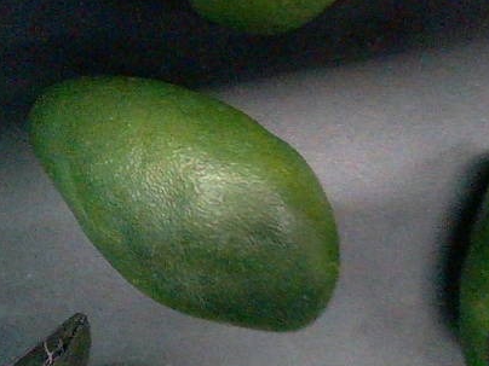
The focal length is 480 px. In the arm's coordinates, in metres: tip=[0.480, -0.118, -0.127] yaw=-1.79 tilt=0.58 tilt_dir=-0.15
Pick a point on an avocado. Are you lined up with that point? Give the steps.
Avocado: at (189, 202)
Where the gripper would land: (283, 322)
Gap right in the picture: about -0.022 m
Gap up in the picture: about 0.029 m
Picture right, in the arm's axes = (cos(yaw), sin(yaw)) = (cos(-1.79), sin(-1.79)) = (-0.217, -0.976)
Picture up, in the arm's axes = (-sin(yaw), cos(yaw)) = (0.976, -0.217)
Move = gap right * picture right + gap up * picture up = -0.022 * (-0.217, -0.976) + 0.029 * (0.976, -0.217) = (0.033, 0.015) m
New position = tip + move = (0.480, -0.118) + (0.033, 0.015) = (0.513, -0.103) m
Length of the move = sqrt(0.033^2 + 0.015^2) = 0.036 m
Lined up (within 0.02 m)? 0.036 >= 0.02, so no
